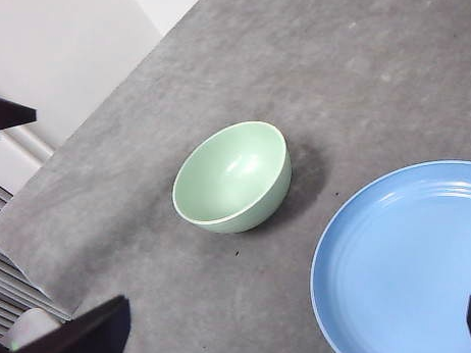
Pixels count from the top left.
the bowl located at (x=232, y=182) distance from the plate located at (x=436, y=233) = 0.251 m
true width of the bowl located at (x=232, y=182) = 0.131 m
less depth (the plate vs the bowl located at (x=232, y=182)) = the plate
